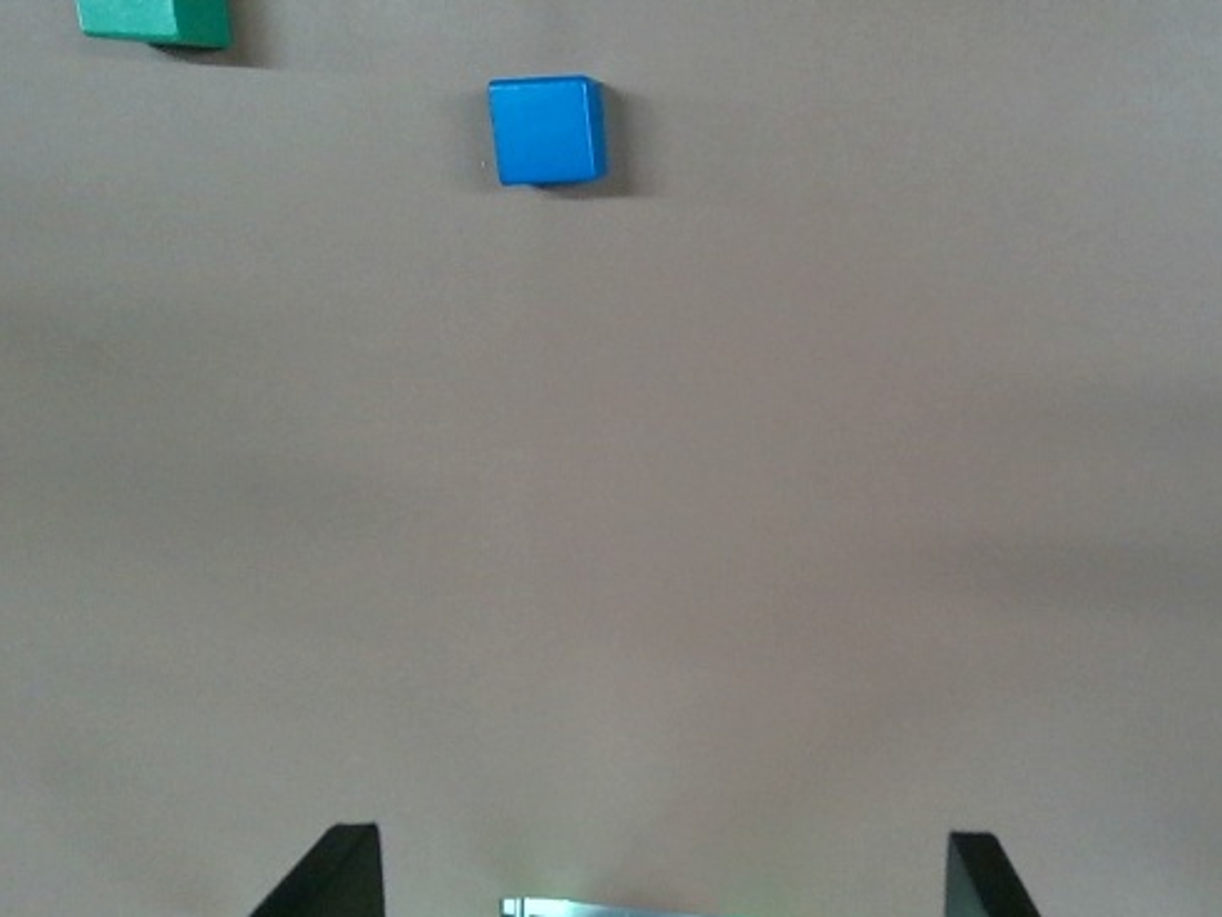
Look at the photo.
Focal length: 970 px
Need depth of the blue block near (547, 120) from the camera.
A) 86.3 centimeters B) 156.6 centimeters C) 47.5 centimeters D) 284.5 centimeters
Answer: C
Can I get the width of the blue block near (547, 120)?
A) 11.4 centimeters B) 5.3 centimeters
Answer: B
